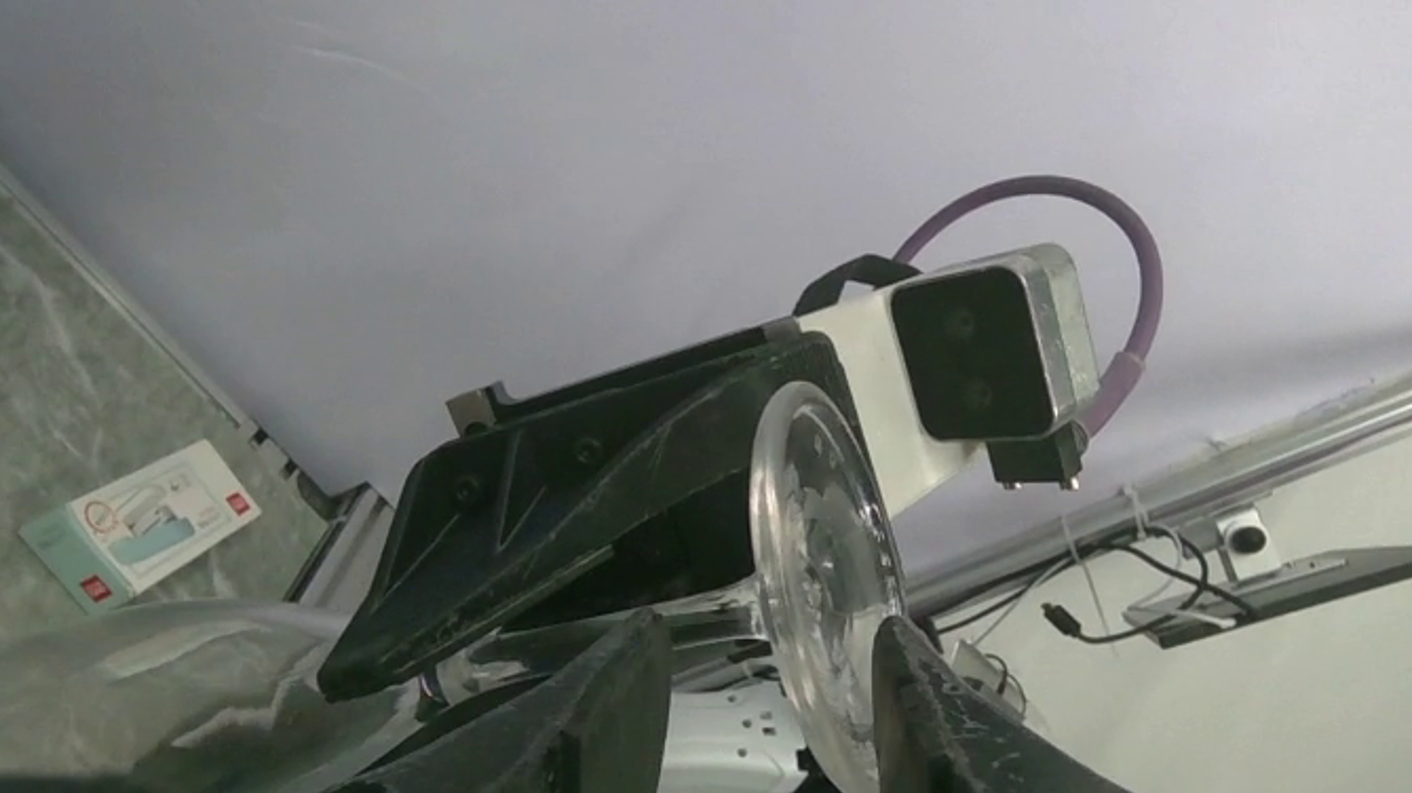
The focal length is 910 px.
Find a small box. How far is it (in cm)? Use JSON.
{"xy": [121, 536], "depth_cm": 46.3}
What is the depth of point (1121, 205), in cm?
61.6
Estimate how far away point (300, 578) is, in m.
0.612
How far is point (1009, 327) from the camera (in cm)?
21.1
